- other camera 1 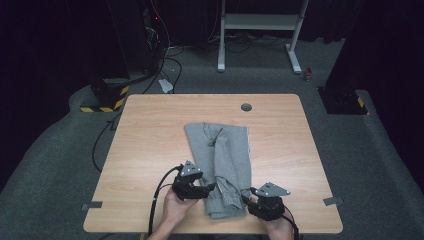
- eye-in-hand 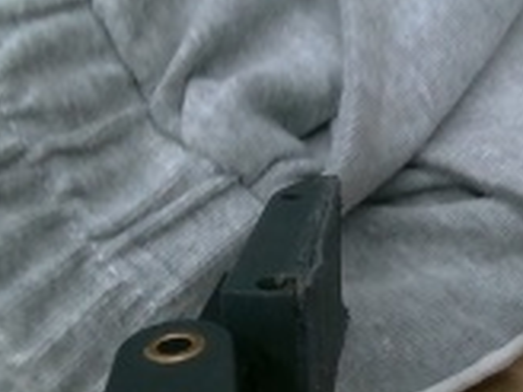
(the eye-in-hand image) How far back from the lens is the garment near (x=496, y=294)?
10.2 cm
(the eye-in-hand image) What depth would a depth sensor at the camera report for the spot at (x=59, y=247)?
11.0 cm
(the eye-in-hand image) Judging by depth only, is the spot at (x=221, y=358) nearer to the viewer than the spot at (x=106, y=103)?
yep
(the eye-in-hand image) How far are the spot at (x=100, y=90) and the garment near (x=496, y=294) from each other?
7.3 cm
